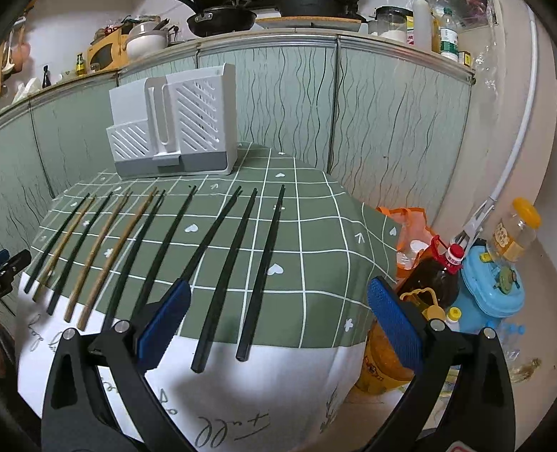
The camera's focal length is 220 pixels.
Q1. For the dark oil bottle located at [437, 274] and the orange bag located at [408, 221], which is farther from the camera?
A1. The orange bag.

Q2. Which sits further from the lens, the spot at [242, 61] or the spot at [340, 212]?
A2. The spot at [242, 61].

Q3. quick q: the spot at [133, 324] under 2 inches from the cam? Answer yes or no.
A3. No.

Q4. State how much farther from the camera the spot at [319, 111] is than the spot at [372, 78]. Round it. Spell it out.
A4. Four inches.

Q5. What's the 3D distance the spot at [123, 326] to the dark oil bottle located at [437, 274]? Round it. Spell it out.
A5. Twenty-two inches.

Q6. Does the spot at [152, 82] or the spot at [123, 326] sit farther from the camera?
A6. The spot at [152, 82].

